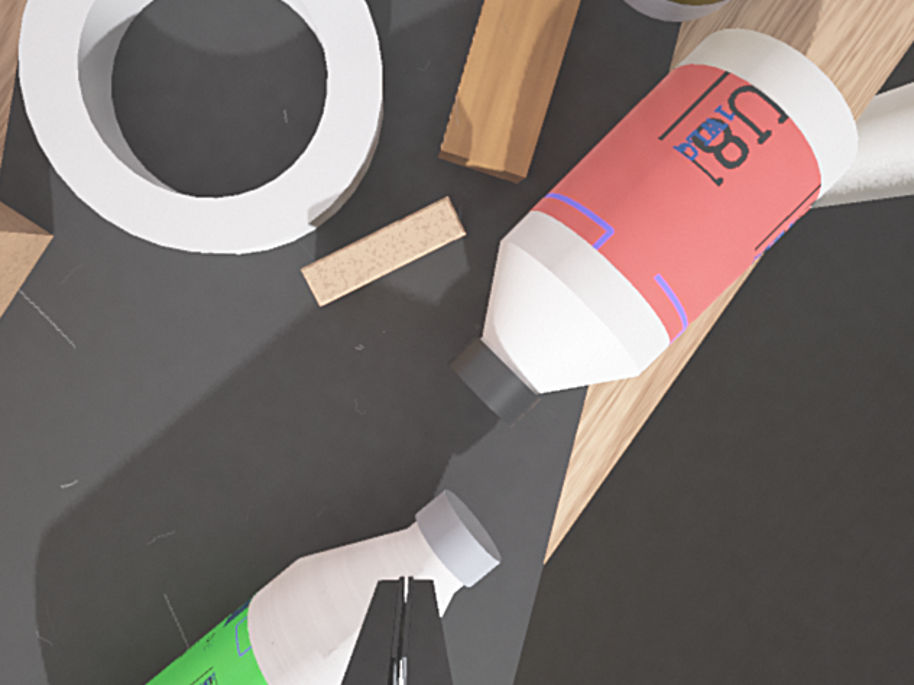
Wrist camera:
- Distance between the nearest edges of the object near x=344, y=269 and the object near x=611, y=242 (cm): 1.2 cm
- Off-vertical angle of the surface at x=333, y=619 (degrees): 51°
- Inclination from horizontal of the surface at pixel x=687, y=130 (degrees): 36°
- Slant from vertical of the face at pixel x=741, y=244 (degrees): 57°
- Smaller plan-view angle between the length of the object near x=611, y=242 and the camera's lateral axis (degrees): 44°
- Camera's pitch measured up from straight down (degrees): 9°
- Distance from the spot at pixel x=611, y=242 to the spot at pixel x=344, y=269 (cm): 8.1 cm
